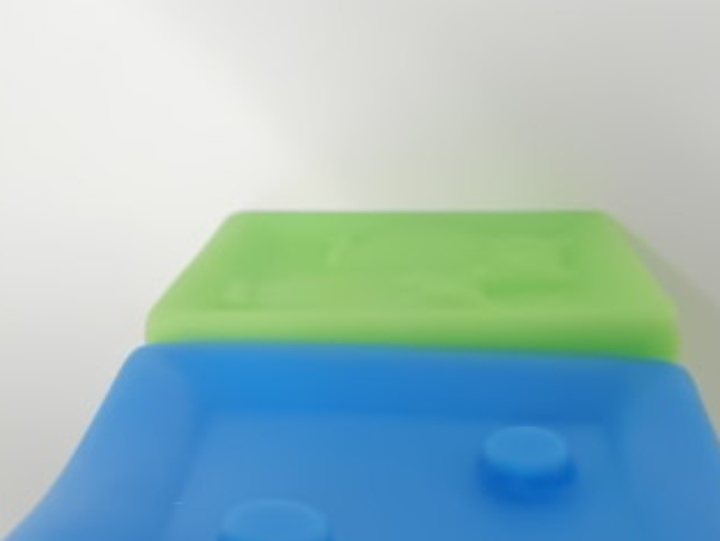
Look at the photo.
> How far is the spot at pixel column 503, row 239 from where the picture was taken, in centimeters?
14.2 cm
> Estimate depth: the spot at pixel column 691, row 411. Answer in centimeters.
10.0 cm
> If you measured straight from the spot at pixel column 478, row 255 to the spot at pixel column 115, row 457 with a ruler, what would you get, in centimeters?
5.8 cm
